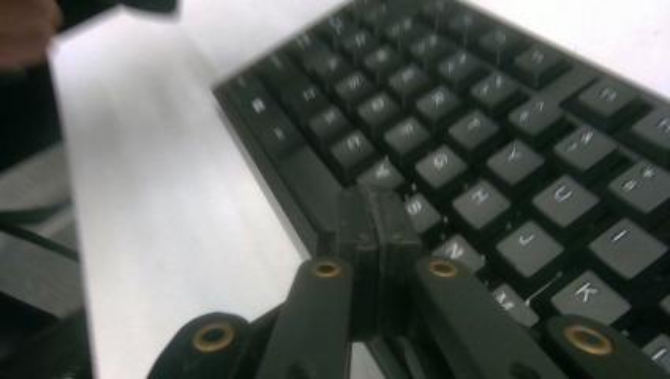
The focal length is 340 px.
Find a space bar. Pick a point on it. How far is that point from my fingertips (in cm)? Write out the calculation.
Where the fingertips would meet: pixel (361, 209), depth ≈ 11.2 cm
Space bar: pixel (313, 185), depth ≈ 13.3 cm
Forward = object depth - fingertip depth = 13.3 - 11.2 = 2.1 cm
Right of the fingertips ≈ -1.7 cm
Down from the fingertips ≈ -0.8 cm
Distance = sqrt(forward^2 + right^2 + down^2) = sqrt(2.1^2 + (-1.7)^2 + (-0.8)^2) = 2.8 cm
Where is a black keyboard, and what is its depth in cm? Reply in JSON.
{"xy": [413, 100], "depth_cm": 14.2}
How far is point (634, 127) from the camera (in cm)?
10.8
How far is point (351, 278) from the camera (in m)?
0.064
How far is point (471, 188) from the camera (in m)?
0.113
